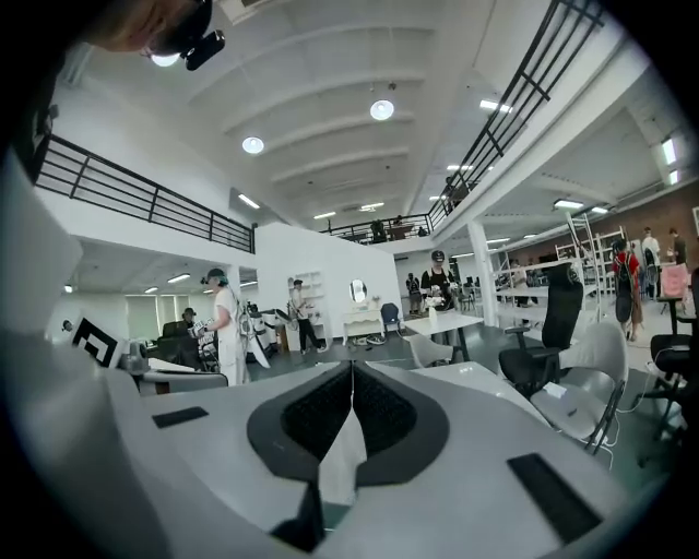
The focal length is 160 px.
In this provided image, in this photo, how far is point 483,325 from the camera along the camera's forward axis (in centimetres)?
323.9

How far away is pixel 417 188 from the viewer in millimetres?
6017

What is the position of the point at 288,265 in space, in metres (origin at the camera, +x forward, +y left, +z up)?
(4.294, 1.749, 0.382)

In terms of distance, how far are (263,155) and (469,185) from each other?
6470 mm

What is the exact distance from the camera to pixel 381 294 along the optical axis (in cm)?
414.0

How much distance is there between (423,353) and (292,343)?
337.9 cm

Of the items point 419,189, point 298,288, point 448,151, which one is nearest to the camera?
point 298,288

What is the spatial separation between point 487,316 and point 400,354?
2131mm

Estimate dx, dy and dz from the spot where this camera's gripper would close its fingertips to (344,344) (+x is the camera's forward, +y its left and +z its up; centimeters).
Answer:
(365.5, 20.3, -147.9)

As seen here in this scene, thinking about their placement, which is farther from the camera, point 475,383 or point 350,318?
point 350,318

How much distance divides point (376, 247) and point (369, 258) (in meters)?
1.593

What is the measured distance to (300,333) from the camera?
352.4cm

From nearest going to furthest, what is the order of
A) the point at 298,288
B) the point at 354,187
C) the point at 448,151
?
the point at 298,288 < the point at 448,151 < the point at 354,187

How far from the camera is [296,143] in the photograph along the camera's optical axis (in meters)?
4.438

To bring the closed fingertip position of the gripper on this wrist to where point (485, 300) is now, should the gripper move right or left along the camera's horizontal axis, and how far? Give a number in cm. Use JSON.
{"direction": "right", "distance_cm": 284.7}

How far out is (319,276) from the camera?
13.783ft

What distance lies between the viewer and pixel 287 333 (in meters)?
3.747

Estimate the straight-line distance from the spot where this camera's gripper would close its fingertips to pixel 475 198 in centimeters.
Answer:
390.9

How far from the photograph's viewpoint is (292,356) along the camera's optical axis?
3327 mm

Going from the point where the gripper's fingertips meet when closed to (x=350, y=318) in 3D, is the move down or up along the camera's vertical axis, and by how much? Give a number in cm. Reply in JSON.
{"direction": "down", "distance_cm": 85.0}

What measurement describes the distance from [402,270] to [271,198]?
611.9cm

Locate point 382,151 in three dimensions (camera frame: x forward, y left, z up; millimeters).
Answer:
(5238, -1101, 4843)

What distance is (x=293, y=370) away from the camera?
8.627 feet

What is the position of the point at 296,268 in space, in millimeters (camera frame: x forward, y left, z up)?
(4275, 1522, 319)

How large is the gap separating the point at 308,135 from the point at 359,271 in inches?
186.09

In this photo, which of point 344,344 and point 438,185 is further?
point 438,185
